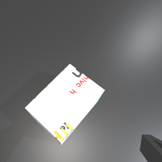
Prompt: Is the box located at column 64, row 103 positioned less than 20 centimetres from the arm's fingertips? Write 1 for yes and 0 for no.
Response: 1

